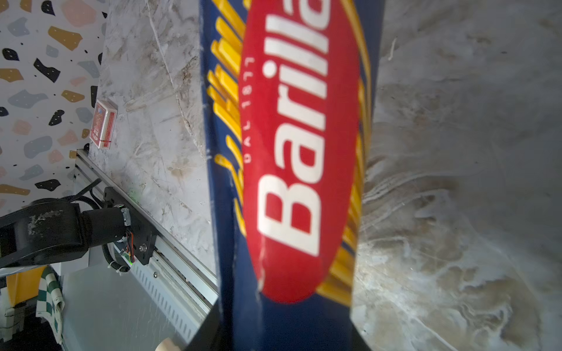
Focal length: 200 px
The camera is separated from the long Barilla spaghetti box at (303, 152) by 5 cm.
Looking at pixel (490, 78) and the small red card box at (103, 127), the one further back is the small red card box at (103, 127).
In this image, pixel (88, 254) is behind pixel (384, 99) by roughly 31 cm.
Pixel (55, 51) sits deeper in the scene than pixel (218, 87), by 40 cm.
